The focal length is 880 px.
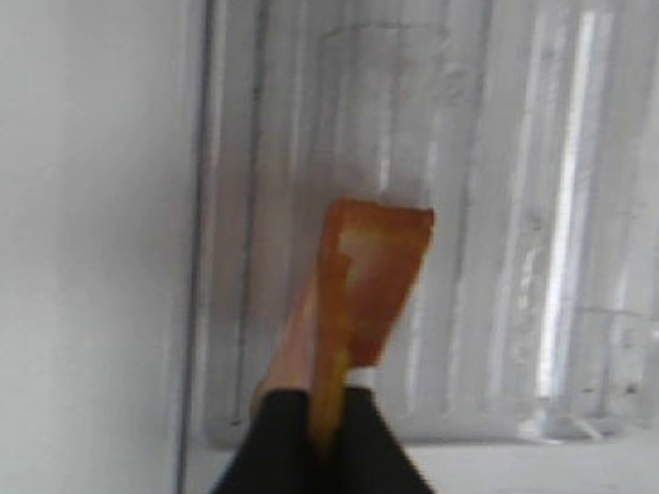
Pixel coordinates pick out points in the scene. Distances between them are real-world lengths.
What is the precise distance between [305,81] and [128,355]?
0.078 meters

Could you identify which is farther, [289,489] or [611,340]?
[611,340]

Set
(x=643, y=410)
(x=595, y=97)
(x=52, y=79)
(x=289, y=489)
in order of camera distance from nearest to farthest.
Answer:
(x=289, y=489), (x=52, y=79), (x=595, y=97), (x=643, y=410)

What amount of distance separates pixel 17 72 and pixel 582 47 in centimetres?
13.5

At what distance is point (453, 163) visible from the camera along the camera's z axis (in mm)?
220

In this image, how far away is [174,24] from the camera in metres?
0.200

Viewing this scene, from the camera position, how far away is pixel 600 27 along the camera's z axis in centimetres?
22.1

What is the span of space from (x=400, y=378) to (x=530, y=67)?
3.35 inches

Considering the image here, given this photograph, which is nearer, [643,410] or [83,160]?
[83,160]

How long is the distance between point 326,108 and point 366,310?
5.0 cm

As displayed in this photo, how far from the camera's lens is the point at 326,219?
213 mm

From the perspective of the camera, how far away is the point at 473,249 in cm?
22.6

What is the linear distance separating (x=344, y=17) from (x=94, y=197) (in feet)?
0.237

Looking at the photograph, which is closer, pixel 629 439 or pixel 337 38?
pixel 337 38

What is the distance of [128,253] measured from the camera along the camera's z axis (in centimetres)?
20.8

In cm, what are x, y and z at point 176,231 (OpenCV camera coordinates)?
(-3.6, -0.4, 20.9)

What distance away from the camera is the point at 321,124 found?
0.211 m

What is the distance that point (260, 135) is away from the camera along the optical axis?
0.209m

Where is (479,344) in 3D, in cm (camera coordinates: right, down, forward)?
(3.9, 2.5, 23.1)

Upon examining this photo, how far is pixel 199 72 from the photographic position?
203 mm

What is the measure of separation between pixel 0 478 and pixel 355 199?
108 millimetres

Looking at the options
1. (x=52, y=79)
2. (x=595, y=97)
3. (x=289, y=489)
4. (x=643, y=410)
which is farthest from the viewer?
(x=643, y=410)

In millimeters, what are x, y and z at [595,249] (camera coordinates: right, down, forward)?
(69, 1, 233)
